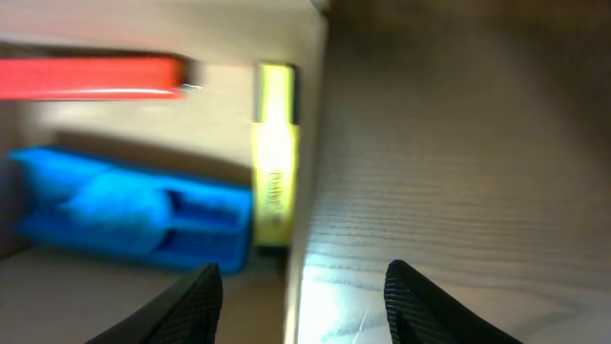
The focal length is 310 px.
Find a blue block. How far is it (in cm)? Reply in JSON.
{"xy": [115, 209], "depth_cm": 17.9}
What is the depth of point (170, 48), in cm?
16.6
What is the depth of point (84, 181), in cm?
18.2
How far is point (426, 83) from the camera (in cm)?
19.3
